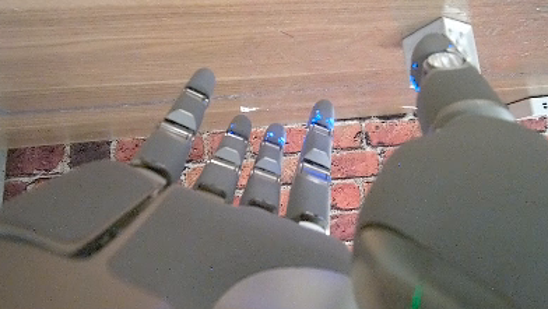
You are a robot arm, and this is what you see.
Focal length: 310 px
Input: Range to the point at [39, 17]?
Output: 23.7 centimeters.
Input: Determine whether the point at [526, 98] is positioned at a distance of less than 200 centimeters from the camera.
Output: Yes.
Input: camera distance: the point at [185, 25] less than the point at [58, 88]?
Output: Yes.
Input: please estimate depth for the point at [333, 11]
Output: 26.9 centimeters.
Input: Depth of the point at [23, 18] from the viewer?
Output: 23.7 centimeters.
